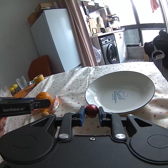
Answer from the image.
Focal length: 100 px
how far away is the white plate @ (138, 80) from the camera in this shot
0.28m
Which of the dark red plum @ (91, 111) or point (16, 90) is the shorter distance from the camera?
the dark red plum @ (91, 111)
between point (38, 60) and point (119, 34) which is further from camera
point (119, 34)
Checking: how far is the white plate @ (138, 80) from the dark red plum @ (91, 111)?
0.23m
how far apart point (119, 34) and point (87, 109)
2.48m
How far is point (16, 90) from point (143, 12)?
3.00m
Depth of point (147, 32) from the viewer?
1.91m
